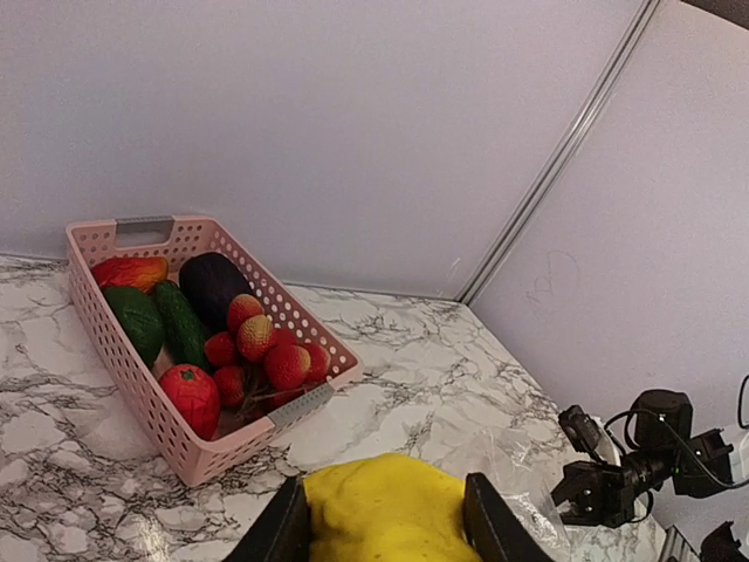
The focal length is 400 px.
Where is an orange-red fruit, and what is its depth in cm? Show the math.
Location: (287, 362)
Edge pixels: (287, 344), (287, 389)
Size in the image = 389 - 344 = 45 px
True size: about 3.6 cm
Distance from the camera = focal length * true size / size in the image = 400 * 3.6 / 45 = 32.0 cm
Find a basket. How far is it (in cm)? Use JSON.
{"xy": [196, 459], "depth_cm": 24.1}
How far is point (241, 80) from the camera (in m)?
0.407
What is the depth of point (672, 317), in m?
0.623
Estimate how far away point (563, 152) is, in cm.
80.5
